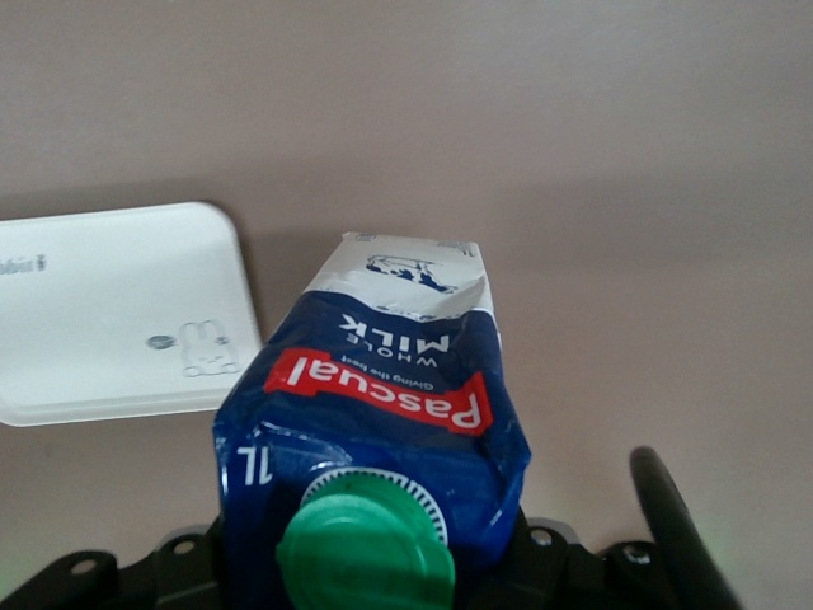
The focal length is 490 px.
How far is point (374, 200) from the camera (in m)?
0.452
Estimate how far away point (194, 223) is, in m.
0.452
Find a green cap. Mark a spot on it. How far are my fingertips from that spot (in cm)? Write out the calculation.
Where the fingertips would meet: at (377, 486), depth: about 16.4 cm
Green cap: at (360, 547), depth: about 10.4 cm
Ahead = object depth - fingertip depth = 10.4 - 16.4 = -6.0 cm
Right of the fingertips: about 0.0 cm
Down from the fingertips: about -0.9 cm
Distance = sqrt(ahead^2 + right^2 + down^2) = sqrt((-6.0)^2 + 0.0^2 + (-0.9)^2) = 6.1 cm
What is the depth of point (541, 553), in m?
0.106
